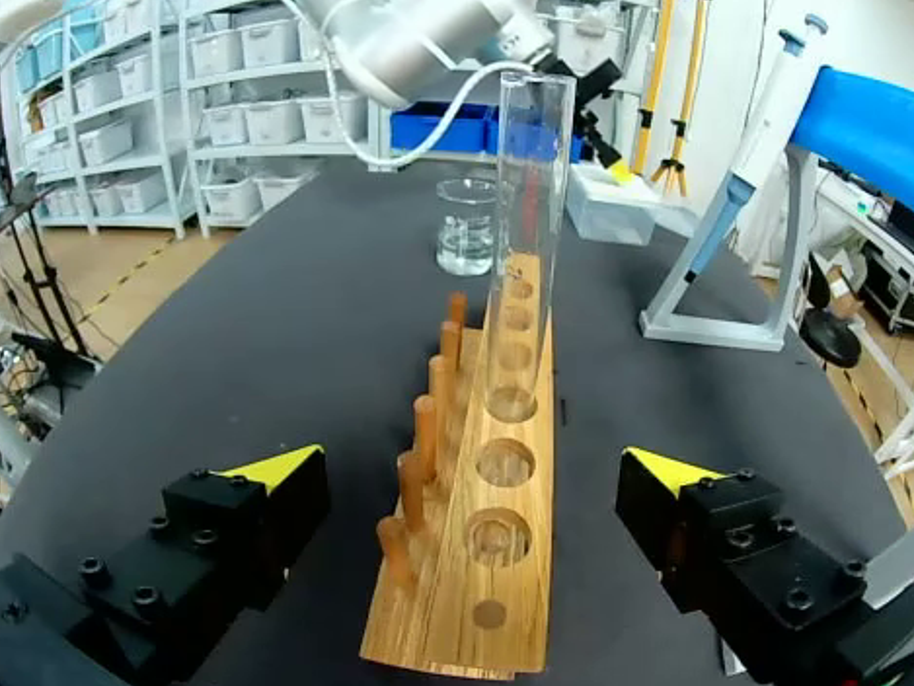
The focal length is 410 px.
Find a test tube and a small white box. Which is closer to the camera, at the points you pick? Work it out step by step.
Test tube: at (534, 115), depth ≈ 9.7 cm
Small white box: at (275, 121), depth ≈ 169.4 cm
Compare the depths: 9.7 < 169.4
Answer: test tube
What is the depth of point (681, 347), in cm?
33.8
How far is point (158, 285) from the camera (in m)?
1.67
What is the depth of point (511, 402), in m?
0.15
